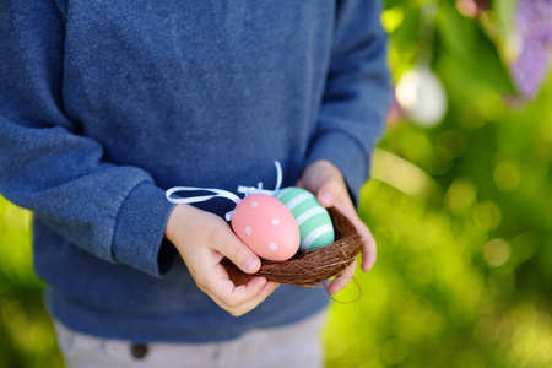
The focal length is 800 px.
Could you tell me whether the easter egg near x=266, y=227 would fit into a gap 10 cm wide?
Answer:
Yes
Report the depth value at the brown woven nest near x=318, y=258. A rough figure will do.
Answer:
Approximately 61 cm
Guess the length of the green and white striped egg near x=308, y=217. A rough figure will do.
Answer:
Approximately 6 cm
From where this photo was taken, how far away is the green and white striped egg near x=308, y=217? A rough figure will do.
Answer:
Approximately 66 cm
